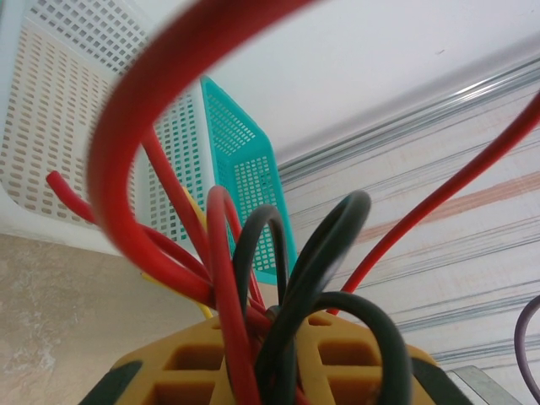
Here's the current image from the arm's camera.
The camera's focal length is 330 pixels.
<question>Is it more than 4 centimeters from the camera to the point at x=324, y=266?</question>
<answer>Yep</answer>
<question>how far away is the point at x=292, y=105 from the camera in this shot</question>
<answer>Close to 80.0 centimeters.</answer>
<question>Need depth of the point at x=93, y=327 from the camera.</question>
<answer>About 34.0 centimeters from the camera.</answer>
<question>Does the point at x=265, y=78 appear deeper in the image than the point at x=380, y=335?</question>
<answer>Yep</answer>
